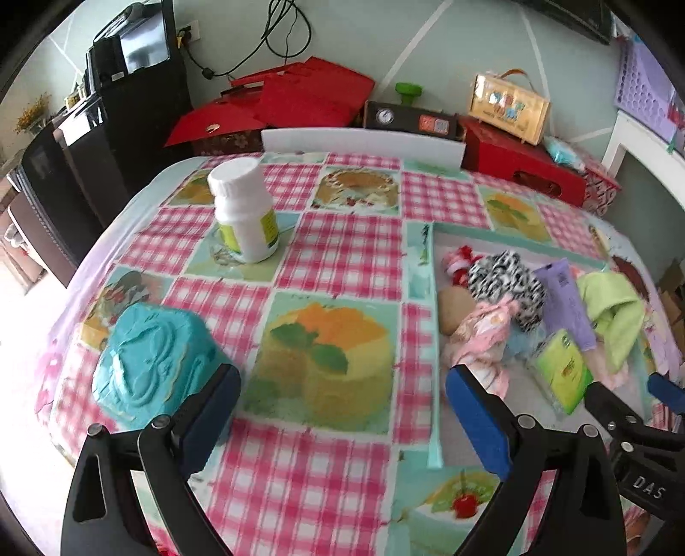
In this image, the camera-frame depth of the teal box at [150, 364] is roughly 0.112 meters.
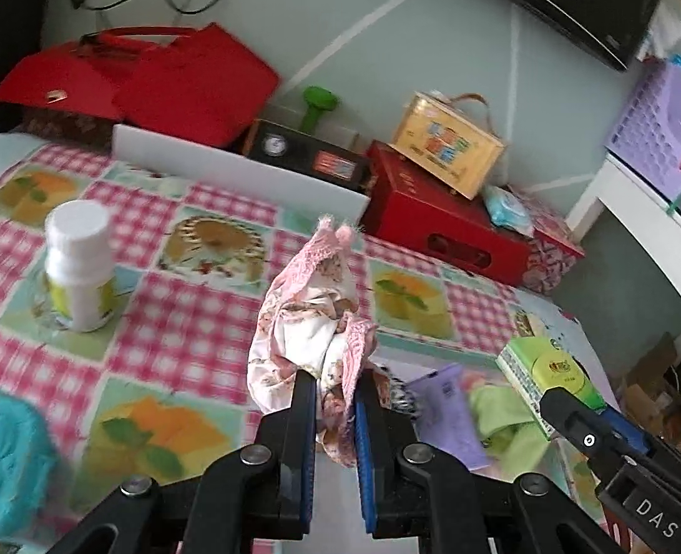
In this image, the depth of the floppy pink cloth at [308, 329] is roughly 0.117 meters.
